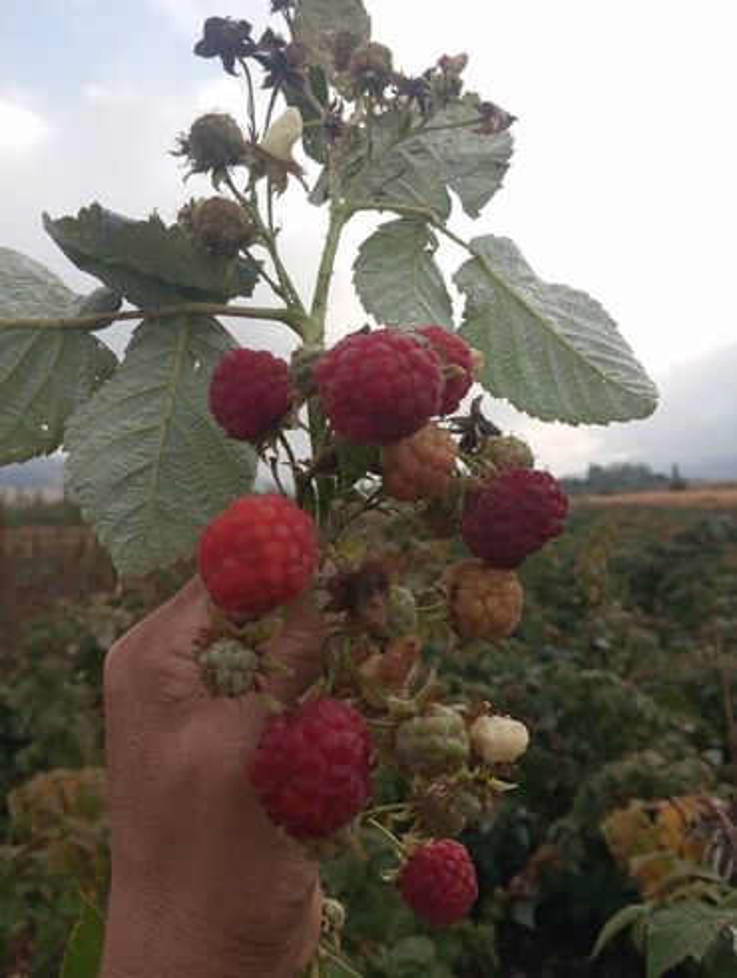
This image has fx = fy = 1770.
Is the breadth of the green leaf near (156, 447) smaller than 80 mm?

yes

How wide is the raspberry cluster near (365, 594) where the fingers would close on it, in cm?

~4.9 cm

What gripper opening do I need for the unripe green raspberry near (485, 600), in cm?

~1.3 cm

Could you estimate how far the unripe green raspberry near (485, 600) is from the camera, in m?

~0.297 m

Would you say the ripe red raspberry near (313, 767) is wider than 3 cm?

no

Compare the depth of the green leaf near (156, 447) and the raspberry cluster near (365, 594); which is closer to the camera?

the raspberry cluster

